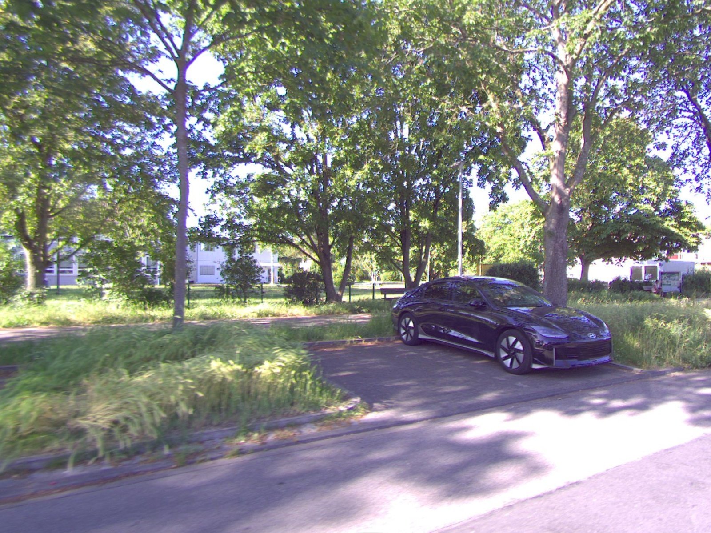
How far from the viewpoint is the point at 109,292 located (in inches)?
546

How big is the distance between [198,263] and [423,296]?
58.6 meters

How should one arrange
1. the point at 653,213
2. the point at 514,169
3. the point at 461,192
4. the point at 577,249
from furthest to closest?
the point at 577,249, the point at 653,213, the point at 461,192, the point at 514,169

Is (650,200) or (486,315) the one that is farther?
(650,200)

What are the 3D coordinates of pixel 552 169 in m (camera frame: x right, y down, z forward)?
(4.73, -2.24, 10.34)

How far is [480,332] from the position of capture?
744 centimetres

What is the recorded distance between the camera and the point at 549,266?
10.4m

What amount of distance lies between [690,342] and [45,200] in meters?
17.0

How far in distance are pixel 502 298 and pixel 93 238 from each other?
13.6m

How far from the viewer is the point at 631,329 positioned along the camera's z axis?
835cm

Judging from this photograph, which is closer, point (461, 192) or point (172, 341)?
point (172, 341)

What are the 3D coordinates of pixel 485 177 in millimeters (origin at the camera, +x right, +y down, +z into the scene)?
(5521, -3634, 18457)

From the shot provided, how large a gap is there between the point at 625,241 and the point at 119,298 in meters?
27.1

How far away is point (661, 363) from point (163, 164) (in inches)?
565

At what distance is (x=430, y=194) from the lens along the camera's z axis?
61.8 feet

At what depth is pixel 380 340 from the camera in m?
9.60

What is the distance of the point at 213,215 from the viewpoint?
1608 centimetres

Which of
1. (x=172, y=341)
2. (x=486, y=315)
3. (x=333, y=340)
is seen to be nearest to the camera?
(x=172, y=341)

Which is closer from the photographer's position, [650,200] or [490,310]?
[490,310]

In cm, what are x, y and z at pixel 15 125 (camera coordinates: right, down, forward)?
(-505, -202, 674)

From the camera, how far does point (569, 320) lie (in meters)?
6.83

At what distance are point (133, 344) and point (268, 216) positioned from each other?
12774 millimetres

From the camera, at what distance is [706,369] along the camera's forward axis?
7067 millimetres
